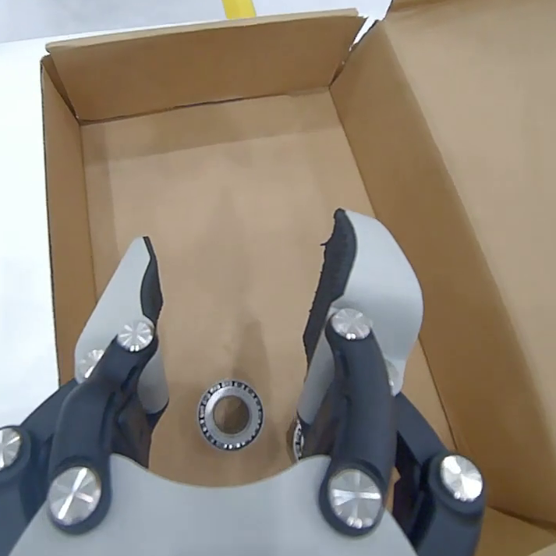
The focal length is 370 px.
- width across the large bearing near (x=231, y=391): 3.6 centimetres
